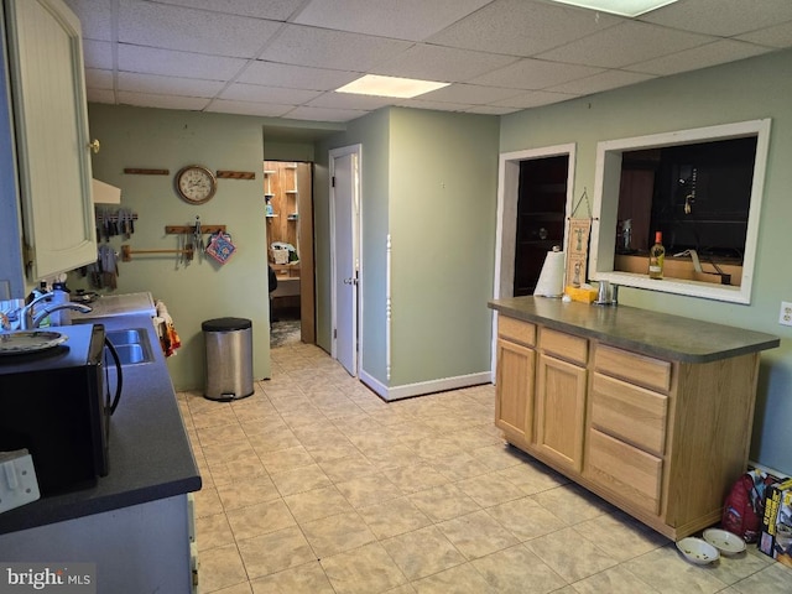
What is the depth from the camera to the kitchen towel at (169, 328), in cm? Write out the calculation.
Edges: (157, 300), (174, 354)
Real size parallel to the image plane ≈ 37.3 cm
Apparent size = sqrt((174 - 157)^2 + (354 - 300)^2) = 57 px
Focal length ≈ 540 px
Depth = focal length * real size / apparent size = 540 * 37.3 / 57 = 353.4 cm
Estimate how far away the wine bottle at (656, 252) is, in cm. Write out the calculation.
Edges: (659, 231), (655, 279)
Real size parallel to the image plane ≈ 29.3 cm
Apparent size = sqrt((659 - 655)^2 + (279 - 231)^2) = 48 px
Depth = focal length * real size / apparent size = 540 * 29.3 / 48 = 329.6 cm
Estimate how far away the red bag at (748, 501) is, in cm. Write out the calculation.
Edges: (756, 468), (737, 536)
Real size parallel to the image plane ≈ 32.7 cm
Apparent size = sqrt((756 - 737)^2 + (536 - 468)^2) = 71 px
Depth = focal length * real size / apparent size = 540 * 32.7 / 71 = 248.7 cm
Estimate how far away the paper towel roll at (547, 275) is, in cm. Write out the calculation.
Edges: (557, 247), (541, 296)
Real size parallel to the image plane ≈ 35.8 cm
Apparent size = sqrt((557 - 541)^2 + (296 - 247)^2) = 52 px
Depth = focal length * real size / apparent size = 540 * 35.8 / 52 = 371.8 cm
